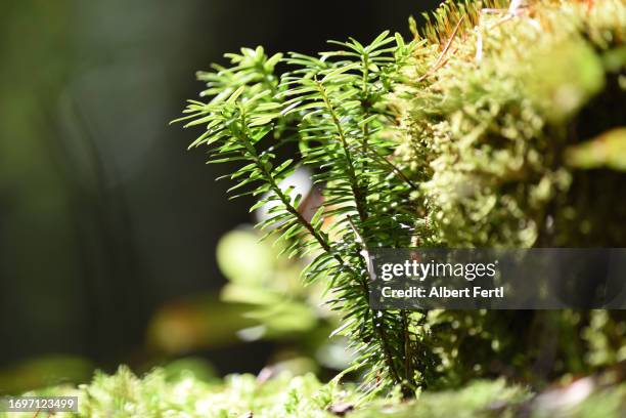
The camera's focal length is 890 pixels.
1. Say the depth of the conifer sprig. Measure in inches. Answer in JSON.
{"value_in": 8.9}
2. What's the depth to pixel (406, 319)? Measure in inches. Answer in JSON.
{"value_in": 8.6}
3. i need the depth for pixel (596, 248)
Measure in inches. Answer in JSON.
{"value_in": 7.4}
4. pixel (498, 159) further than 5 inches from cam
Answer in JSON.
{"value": true}
